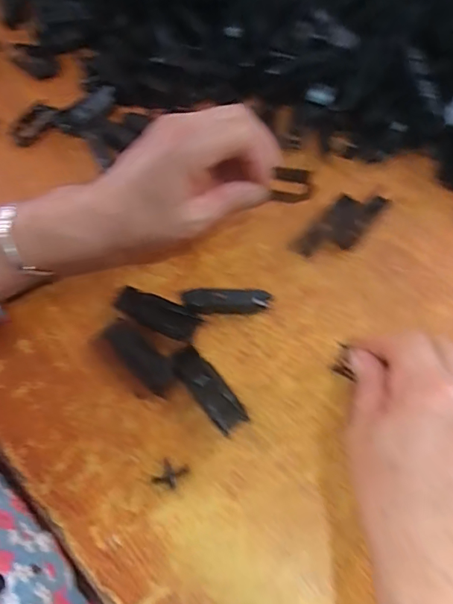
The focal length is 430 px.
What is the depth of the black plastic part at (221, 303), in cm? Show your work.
Edge pixels: (181, 300), (272, 300)
Real span ≈ 6.6 cm
Span in pixels = 272 − 181 = 91 px
Depth = focal length × real span ÷ span in pixels = 430 × 6.6 ÷ 91 = 31.2 cm
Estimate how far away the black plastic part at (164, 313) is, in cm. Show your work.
Edge pixels: (116, 297), (195, 330)
Real span ≈ 6.3 cm
Span in pixels = √((195 − 116)² + (330 − 297)²) = 86 px
Depth = focal length × real span ÷ span in pixels = 430 × 6.3 ÷ 86 = 31.5 cm
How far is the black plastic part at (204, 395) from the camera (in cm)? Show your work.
Edge pixels: (177, 351), (237, 426)
Real span ≈ 6.6 cm
Span in pixels = √((237 − 177)² + (426 − 351)²) = 96 px
Depth = focal length × real span ÷ span in pixels = 430 × 6.6 ÷ 96 = 29.6 cm
